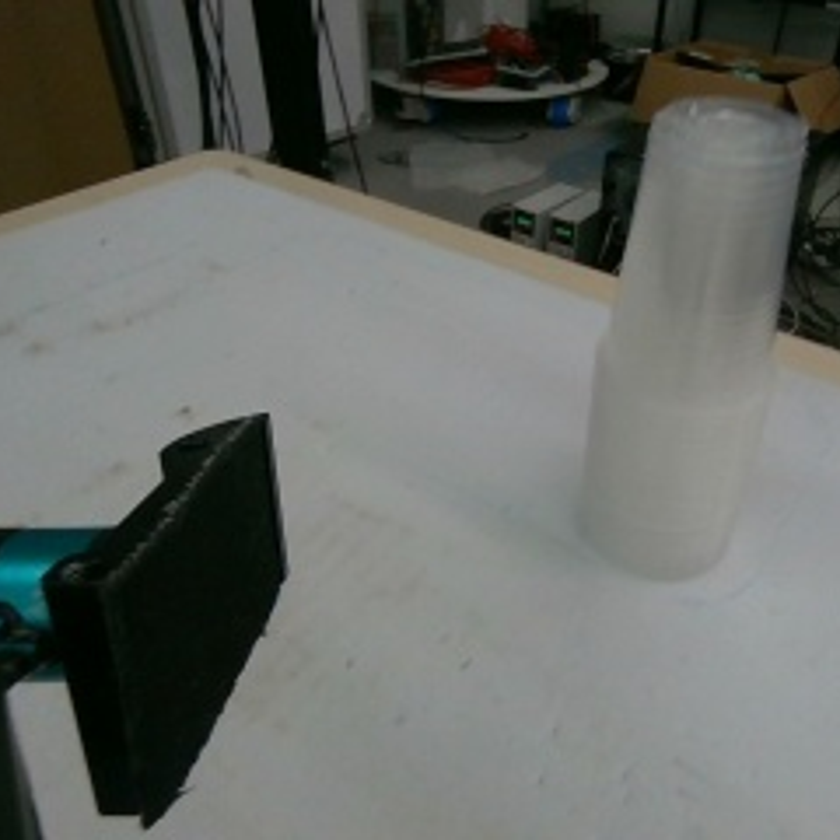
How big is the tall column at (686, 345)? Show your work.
True size ≈ 18.8 cm
Endpoints: (651, 578), (725, 98)
Size in pixels = sqrt((725 - 651)^2 + (578 - 98)^2) = 486 px
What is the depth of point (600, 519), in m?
0.327
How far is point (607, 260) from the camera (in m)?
1.799
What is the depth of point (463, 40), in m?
2.982
